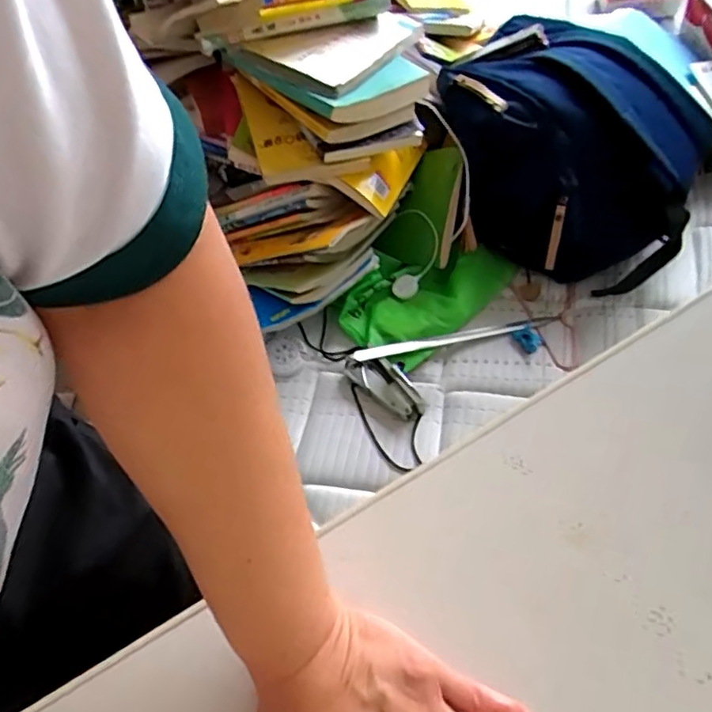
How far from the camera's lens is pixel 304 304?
0.801 m

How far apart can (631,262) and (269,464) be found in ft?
2.486

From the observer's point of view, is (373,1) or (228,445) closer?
(228,445)

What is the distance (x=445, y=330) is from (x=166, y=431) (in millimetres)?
623

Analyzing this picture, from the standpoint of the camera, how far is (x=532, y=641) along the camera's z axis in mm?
340

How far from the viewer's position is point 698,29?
3.758 feet

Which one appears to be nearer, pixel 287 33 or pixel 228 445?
pixel 228 445

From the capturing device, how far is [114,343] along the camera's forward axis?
0.734 ft

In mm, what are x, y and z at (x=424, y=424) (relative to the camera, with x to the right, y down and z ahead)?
(92, 92, 779)

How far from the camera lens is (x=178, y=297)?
0.216 metres

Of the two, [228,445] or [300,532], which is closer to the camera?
[228,445]

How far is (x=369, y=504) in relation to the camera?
381mm

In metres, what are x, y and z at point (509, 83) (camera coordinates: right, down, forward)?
(0.209, -0.369, 0.798)

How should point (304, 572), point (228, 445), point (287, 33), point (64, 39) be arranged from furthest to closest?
1. point (287, 33)
2. point (304, 572)
3. point (228, 445)
4. point (64, 39)

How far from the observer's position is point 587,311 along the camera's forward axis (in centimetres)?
85.3

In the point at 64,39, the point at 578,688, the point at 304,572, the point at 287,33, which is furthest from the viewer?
the point at 287,33

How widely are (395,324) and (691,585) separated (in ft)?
1.739

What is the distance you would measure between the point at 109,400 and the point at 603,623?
0.299 meters

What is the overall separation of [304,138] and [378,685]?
66.2cm

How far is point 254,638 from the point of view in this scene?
0.944ft

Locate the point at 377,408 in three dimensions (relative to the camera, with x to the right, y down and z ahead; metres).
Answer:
(0.029, 0.071, 0.783)

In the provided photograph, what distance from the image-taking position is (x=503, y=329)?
0.833m

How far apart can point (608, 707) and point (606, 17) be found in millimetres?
1350
